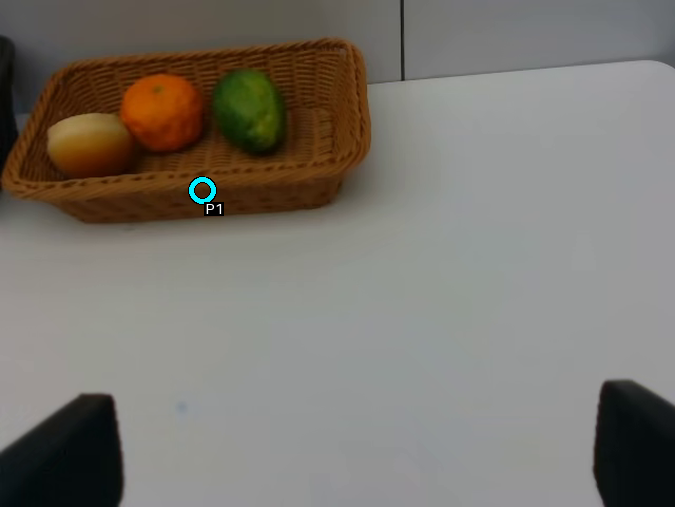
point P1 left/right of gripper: left
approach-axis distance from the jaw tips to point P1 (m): 0.375
